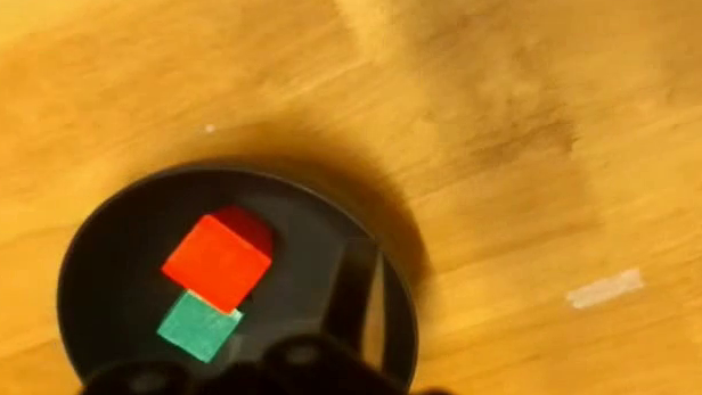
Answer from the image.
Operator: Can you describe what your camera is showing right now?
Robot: I'm looking down at a wooden surface with a round black dish on it, holding a red block and a green block. A small pale strip lies on the wood to the right, and dark parts of what looks like my gripper show along the bottom edge.
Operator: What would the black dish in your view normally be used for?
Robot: It is normally used for holding food or other small items.
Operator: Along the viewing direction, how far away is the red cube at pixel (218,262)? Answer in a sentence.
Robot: It's 44.8 centimeters away.
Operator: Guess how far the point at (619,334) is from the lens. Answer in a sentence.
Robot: The camera is 45.1 centimeters from the point at (619,334).
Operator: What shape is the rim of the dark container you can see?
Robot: Round
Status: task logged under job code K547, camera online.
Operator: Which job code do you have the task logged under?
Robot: K547
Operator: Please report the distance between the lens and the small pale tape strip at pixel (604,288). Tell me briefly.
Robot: Somewhere near 44.2 centimeters.
